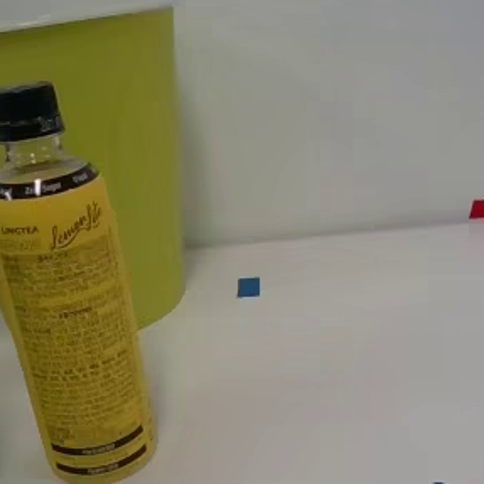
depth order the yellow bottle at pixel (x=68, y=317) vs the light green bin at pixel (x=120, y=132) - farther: light green bin
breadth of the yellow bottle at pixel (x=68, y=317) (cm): 6.0
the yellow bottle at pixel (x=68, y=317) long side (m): 0.207
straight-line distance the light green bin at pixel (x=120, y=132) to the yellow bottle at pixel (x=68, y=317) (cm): 18.3
